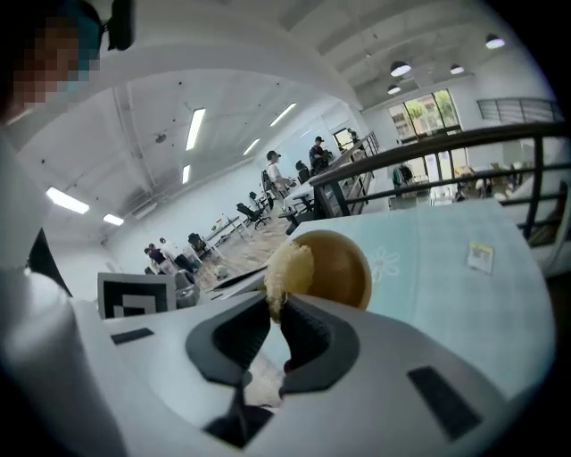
The spot at x=285, y=120 appears at a camera distance of 4.22 meters.
Looking through the camera, the spot at x=215, y=145 is about 4.07 meters away.
Of the spot at x=163, y=236 and the spot at x=219, y=187, the lower depth value goes to the spot at x=163, y=236.
As the crow flies, the spot at x=327, y=225 to the spot at x=219, y=187 is 5.24 meters.
The camera's distance to the spot at x=327, y=225 comes out to 0.80 meters.
The distance of the spot at x=163, y=236 from the spot at x=374, y=123 is about 8.73 meters.
The z-distance from the camera to the spot at x=204, y=157 is 4.35 meters.
Taking depth into account, the spot at x=215, y=145 and the spot at x=204, y=157 are 0.68 meters apart.
